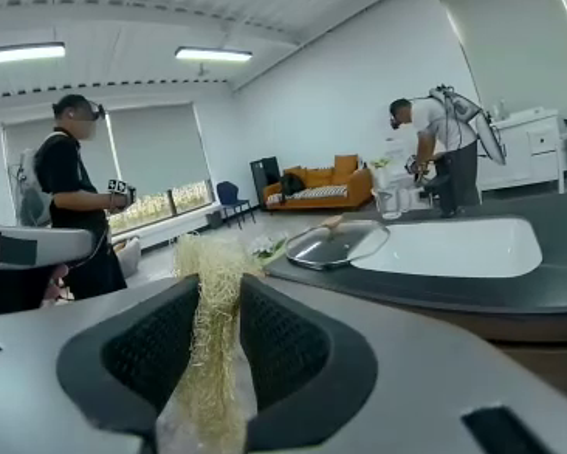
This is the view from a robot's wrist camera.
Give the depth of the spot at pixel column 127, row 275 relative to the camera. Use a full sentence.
From the viewpoint of this photo, the spot at pixel column 127, row 275 is 264cm away.

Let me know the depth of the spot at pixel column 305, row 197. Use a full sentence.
The distance from the camera to the spot at pixel column 305, row 197 comes out to 355cm.

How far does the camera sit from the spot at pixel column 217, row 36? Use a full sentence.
The distance from the camera to the spot at pixel column 217, row 36 is 230cm.

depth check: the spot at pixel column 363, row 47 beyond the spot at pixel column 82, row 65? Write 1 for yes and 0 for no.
1

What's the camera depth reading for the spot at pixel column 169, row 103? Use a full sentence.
In camera coordinates, the spot at pixel column 169, row 103 has a depth of 344cm.

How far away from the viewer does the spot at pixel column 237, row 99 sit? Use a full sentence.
Seen from the camera, the spot at pixel column 237, row 99 lies at a depth of 443cm.

